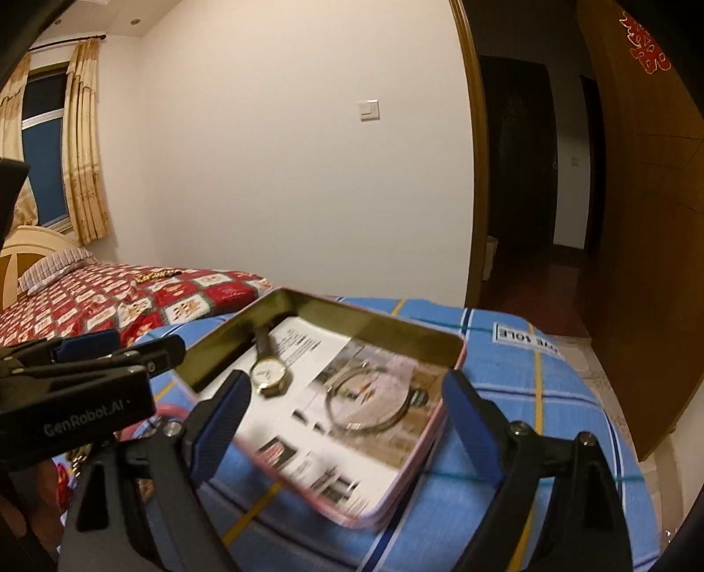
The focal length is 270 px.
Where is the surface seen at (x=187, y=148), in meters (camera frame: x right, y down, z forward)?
(-1.045, -1.015, 1.360)

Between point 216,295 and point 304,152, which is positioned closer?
point 216,295

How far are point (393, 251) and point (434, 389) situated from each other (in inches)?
44.01

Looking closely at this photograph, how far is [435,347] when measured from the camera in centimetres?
20.8

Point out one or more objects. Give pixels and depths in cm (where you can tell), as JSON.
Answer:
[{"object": "silver bangle", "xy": [370, 401]}, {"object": "wooden door", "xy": [651, 264]}, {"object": "watch", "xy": [269, 372], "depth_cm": 22.6}]

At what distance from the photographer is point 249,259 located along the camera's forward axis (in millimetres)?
1610

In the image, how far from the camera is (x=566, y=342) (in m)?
1.097

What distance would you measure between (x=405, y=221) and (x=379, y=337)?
103.8 centimetres

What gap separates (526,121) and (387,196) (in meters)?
2.064

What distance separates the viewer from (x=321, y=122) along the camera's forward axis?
3.496 feet

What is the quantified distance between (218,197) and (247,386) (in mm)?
1688

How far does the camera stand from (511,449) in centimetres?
6.3

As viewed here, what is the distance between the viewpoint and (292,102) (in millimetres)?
1051

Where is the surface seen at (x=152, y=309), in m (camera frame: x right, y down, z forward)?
(-0.337, 0.016, 0.388)

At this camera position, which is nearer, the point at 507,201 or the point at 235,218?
the point at 235,218

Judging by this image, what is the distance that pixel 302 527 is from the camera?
0.117m

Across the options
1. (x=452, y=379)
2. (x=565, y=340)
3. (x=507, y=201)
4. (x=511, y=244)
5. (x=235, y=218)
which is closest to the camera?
(x=452, y=379)

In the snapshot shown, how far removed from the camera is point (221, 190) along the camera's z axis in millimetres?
1434
